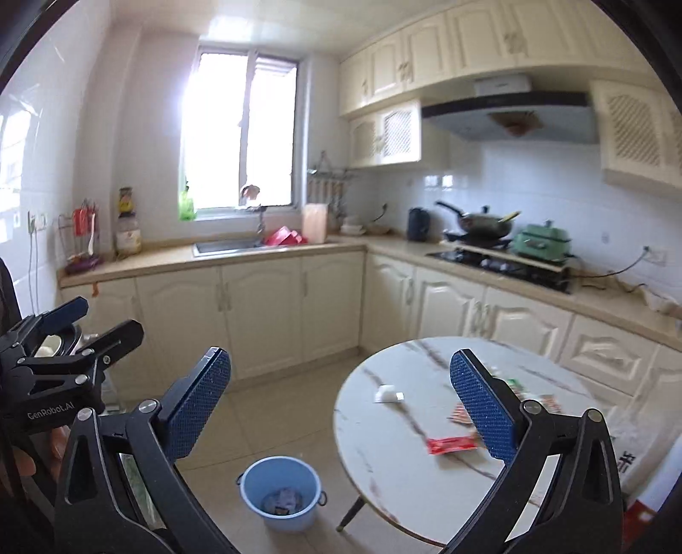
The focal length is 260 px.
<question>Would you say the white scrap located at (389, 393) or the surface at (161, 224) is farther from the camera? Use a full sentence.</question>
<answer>Of the white scrap located at (389, 393) and the surface at (161, 224), the one farther from the camera is the surface at (161, 224).</answer>
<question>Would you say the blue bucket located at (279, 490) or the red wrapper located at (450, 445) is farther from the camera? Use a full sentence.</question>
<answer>Of the blue bucket located at (279, 490) and the red wrapper located at (450, 445), the one farther from the camera is the blue bucket.</answer>
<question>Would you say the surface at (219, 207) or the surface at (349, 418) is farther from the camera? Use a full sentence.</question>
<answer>Of the surface at (219, 207) and the surface at (349, 418), the one farther from the camera is the surface at (219, 207).</answer>
